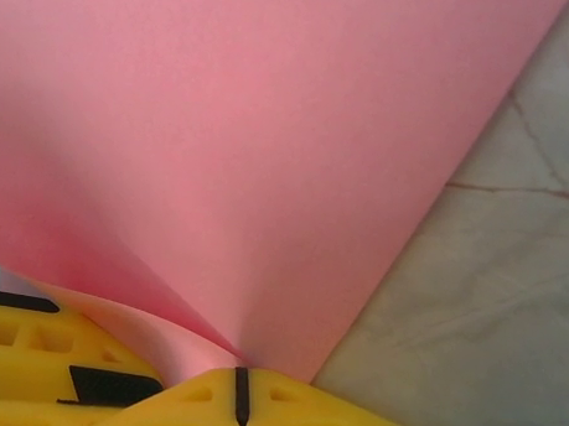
Question: wrist cam says up or down from the gripper's centerline for the pink paper sheet seen at column 215, row 112?
a) up
b) down
Answer: a

Question: left/right distance from the fingertips to the pink paper sheet seen at column 215, row 112
Answer: left by 5 mm

Question: Find the depth of the pink paper sheet seen at column 215, row 112.
a) 740 mm
b) 155 mm
c) 339 mm
d) 71 mm
Answer: d

